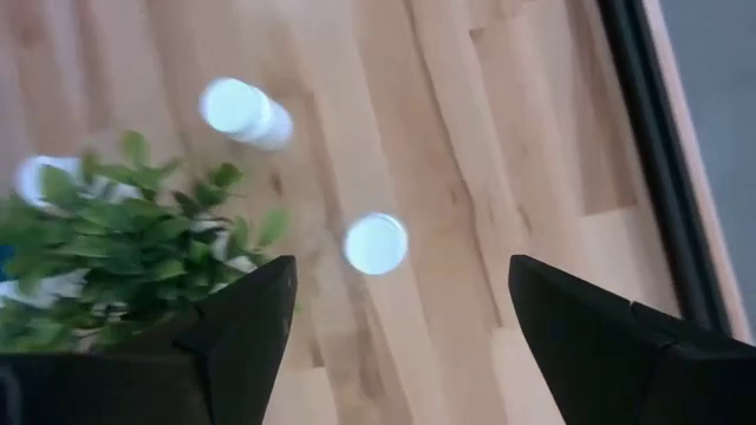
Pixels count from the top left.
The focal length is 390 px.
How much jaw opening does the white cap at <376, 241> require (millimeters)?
That'd be about 40 mm.
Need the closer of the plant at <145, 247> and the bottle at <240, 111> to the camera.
the plant
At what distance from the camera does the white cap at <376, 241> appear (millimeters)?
Its depth is about 240 mm.
